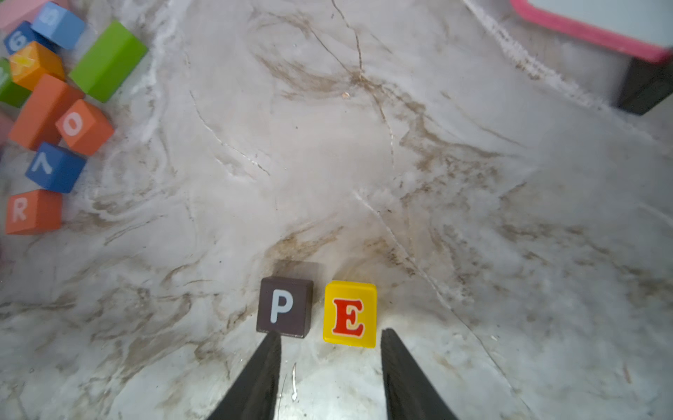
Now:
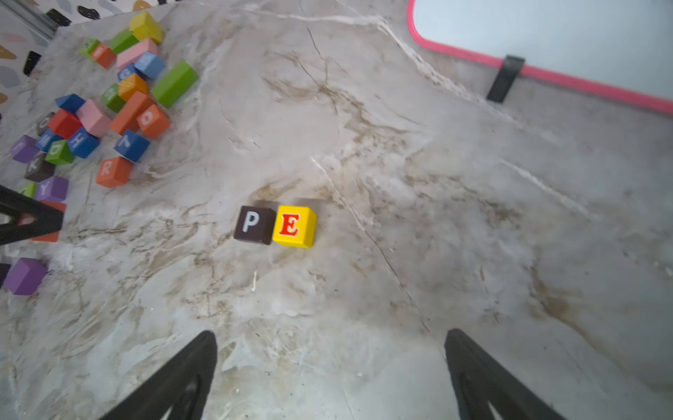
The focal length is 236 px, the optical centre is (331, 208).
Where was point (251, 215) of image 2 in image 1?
[280, 296]
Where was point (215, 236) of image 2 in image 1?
[221, 316]
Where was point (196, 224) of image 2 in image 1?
[187, 296]
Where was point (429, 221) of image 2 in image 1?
[544, 296]
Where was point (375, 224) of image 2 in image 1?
[466, 299]
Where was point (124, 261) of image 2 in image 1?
[83, 354]
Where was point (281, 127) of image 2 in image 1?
[299, 142]
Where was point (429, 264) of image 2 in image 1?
[550, 359]
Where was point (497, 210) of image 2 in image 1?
[642, 281]
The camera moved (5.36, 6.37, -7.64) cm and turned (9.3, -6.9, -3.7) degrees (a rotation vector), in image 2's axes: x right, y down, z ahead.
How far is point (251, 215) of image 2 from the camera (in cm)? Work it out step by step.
Match in image 1: (280, 296)
Lens distortion: small
Without the rotation = (280, 296) rotated by (-9.3, 6.9, 3.7) degrees = (299, 338)
Shift in y = 338 - 215 = 123 px
Pixels from centre = 338 - 208 = 130 px
Depth = (focal length × move down - pixels from centre × move ahead) / shift = (236 × 6.37 - 130 × (-7.64)) / 123 = (1503.32 - (-993.2)) / 123 = 2496.52 / 123 = 20.3 cm
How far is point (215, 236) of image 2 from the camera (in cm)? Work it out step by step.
Match in image 1: (221, 316)
Lens distortion: small, but non-square pixels can throw off triangulation
Depth ≈ 23.2 cm
